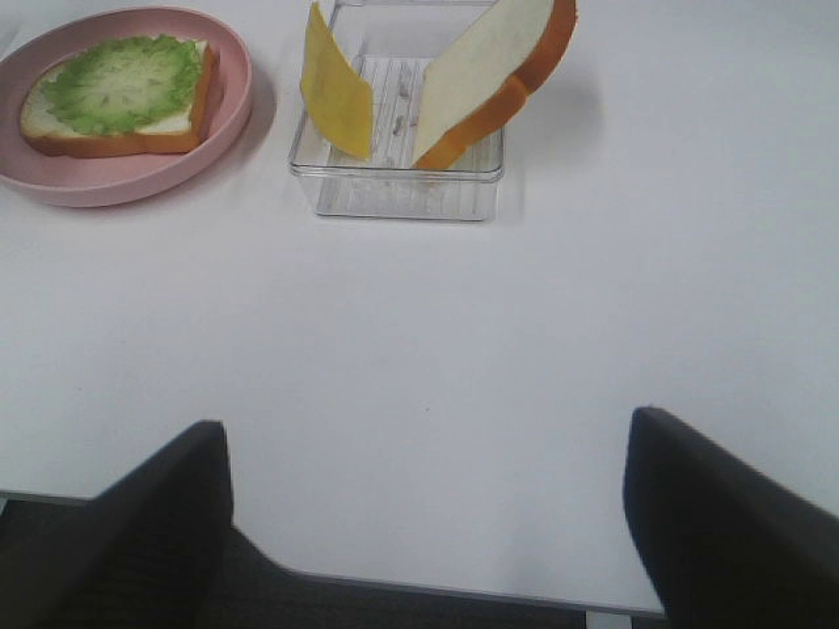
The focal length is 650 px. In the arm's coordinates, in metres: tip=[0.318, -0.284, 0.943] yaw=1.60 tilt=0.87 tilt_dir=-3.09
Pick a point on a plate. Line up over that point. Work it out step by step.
Plate: pixel (62, 180)
Where the gripper would land: (417, 580)
Offset right in the image: about -0.249 m
Offset up in the image: about 0.264 m
Image right, in the arm's axes = (cos(yaw), sin(yaw)) = (cos(1.60), sin(1.60)) = (-0.029, 1.000)
Image up, in the arm's axes = (-sin(yaw), cos(yaw)) = (-1.000, -0.029)
Move = offset right * image right + offset up * image up = -0.249 * (-0.029, 1.000) + 0.264 * (-1.000, -0.029) = (-0.257, -0.257) m
Goal = tip + move = (0.318, -0.284) + (-0.257, -0.257) = (0.061, -0.541) m
Length of the move = sqrt((-0.257)^2 + (-0.257)^2) = 0.363 m
Already lined up (within 0.02 m)? 0.363 >= 0.02, so no
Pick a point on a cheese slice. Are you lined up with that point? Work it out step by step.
Cheese slice: pixel (336, 95)
Where the gripper would land: (417, 580)
Offset right in the image: about -0.056 m
Offset up in the image: about 0.311 m
Image right, in the arm's axes = (cos(yaw), sin(yaw)) = (cos(1.60), sin(1.60)) = (-0.029, 1.000)
Image up, in the arm's axes = (-sin(yaw), cos(yaw)) = (-1.000, -0.029)
Move = offset right * image right + offset up * image up = -0.056 * (-0.029, 1.000) + 0.311 * (-1.000, -0.029) = (-0.309, -0.065) m
Goal = tip + move = (0.318, -0.284) + (-0.309, -0.065) = (0.009, -0.349) m
Length of the move = sqrt((-0.309)^2 + (-0.065)^2) = 0.316 m
Lined up (within 0.02 m)? 0.316 >= 0.02, so no
